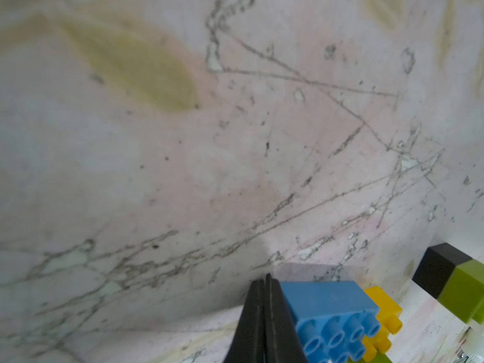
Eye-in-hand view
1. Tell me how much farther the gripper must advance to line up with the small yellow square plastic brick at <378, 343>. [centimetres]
About 0.8 cm
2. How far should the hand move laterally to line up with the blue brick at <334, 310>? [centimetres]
3.2 cm to the right
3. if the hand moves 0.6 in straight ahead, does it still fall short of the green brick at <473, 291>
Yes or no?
Yes
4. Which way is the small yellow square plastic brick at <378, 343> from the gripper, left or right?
Right
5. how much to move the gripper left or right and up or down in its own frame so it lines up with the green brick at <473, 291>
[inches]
5.6 in to the right, 1.7 in down
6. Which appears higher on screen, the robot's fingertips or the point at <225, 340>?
The robot's fingertips
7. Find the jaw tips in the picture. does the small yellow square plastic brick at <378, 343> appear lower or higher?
Lower
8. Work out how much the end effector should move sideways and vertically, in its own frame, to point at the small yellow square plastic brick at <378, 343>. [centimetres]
6.9 cm to the right, 5.6 cm down
